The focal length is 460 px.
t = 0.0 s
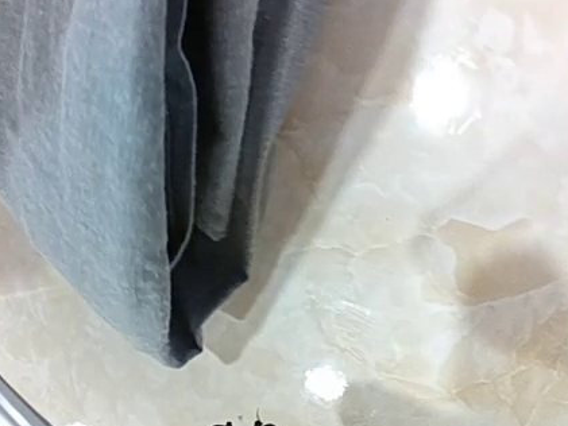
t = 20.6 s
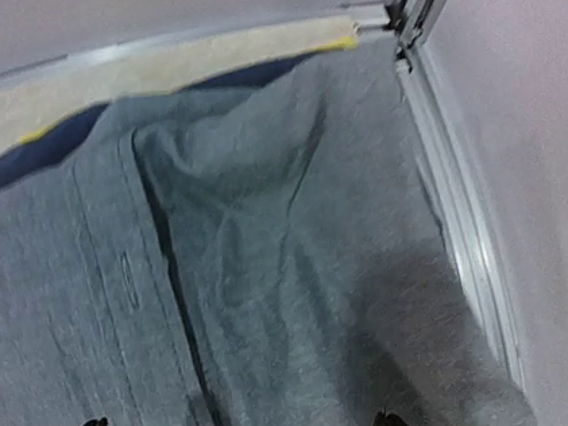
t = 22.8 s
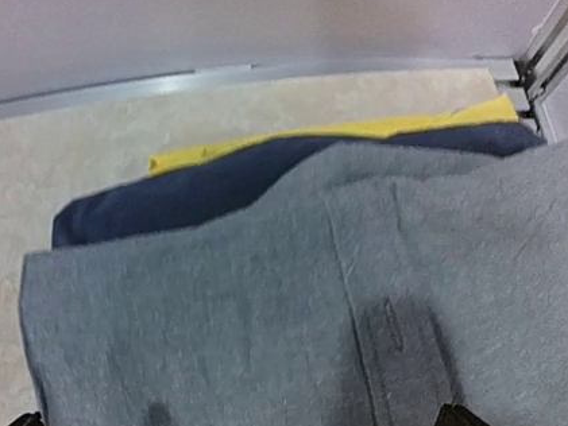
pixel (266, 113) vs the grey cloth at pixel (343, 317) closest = the grey cloth at pixel (343, 317)
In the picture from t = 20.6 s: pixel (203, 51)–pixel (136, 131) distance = 17.3 cm
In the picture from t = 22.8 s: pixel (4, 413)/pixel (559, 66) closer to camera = pixel (4, 413)
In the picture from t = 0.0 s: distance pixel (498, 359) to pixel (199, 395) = 12.8 cm
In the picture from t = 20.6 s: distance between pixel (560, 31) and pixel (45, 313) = 29.5 cm
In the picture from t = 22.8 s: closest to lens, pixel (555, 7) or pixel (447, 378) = pixel (447, 378)
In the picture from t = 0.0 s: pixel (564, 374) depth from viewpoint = 13.5 cm
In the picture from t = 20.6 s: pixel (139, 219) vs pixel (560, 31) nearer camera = pixel (139, 219)
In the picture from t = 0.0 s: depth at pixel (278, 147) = 17.7 cm
